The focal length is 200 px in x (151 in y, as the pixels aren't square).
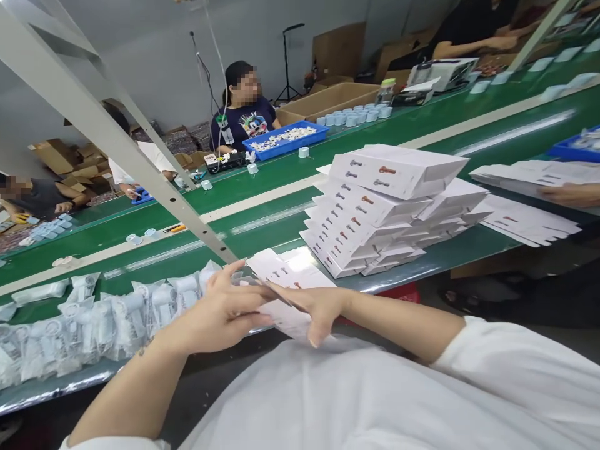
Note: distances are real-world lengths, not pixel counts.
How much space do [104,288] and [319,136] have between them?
1559 mm

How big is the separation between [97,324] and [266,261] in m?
0.623

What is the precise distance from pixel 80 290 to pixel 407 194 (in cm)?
114.7

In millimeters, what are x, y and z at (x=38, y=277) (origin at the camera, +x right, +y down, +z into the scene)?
(-1266, 354, 590)

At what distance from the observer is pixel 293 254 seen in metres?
0.737

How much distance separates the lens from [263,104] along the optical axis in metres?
1.344

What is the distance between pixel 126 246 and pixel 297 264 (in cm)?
83.1

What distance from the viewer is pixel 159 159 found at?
3.406 feet

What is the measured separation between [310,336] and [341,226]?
374mm

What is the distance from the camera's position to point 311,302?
310mm

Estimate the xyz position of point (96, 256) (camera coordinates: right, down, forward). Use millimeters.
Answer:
(-993, 214, 702)

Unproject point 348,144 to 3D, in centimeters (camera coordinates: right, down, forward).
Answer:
(28.3, -70.2, 150.9)

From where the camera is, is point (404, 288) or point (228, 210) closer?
point (228, 210)

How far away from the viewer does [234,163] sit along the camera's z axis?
1133mm

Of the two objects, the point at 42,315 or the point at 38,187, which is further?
the point at 38,187

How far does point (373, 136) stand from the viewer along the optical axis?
1546 mm

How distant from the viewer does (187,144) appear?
101.44 inches

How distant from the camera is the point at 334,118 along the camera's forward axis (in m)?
1.421

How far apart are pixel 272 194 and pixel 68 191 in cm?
161.9

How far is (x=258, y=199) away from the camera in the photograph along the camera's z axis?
2.993 ft
